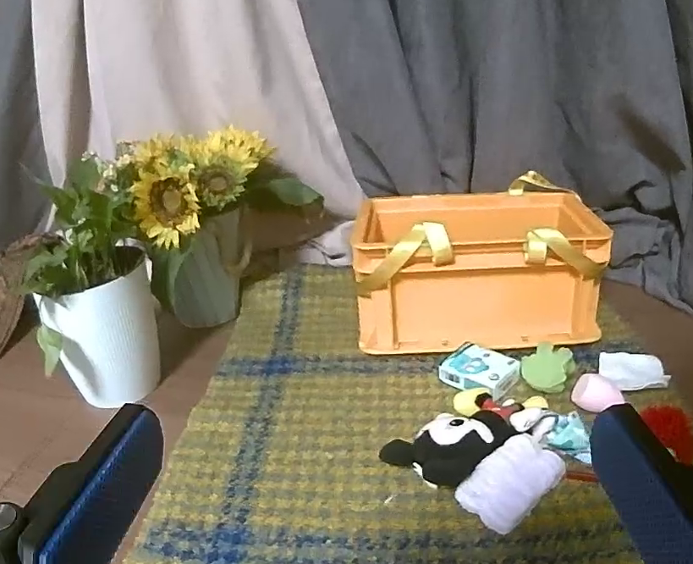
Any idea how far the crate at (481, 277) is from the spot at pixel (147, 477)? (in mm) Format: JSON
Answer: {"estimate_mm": 496}
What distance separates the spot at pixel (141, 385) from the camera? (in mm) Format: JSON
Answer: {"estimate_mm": 570}
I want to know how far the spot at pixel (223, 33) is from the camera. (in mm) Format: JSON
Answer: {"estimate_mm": 700}
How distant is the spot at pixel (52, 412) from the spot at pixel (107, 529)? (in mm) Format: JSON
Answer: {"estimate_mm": 580}
